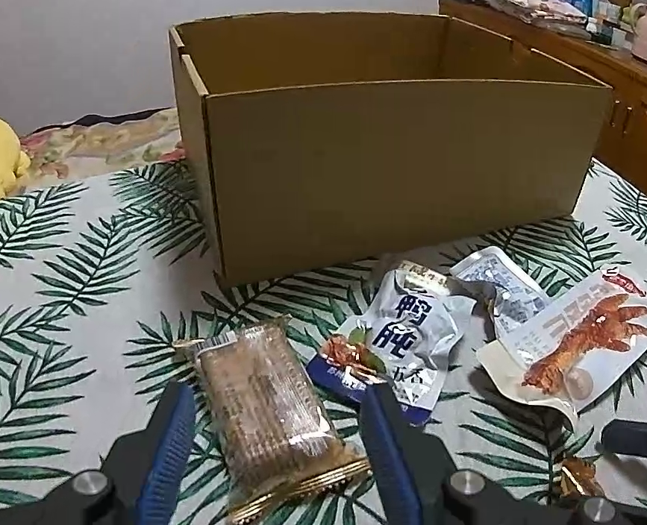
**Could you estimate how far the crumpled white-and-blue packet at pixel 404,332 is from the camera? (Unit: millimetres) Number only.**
232

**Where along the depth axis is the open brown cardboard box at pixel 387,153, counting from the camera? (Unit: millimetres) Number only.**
255

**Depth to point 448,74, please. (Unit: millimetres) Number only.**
481

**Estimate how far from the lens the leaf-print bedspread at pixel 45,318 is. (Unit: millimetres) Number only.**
248

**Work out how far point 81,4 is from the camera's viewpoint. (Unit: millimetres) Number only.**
1447

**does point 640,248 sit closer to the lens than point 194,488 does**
No

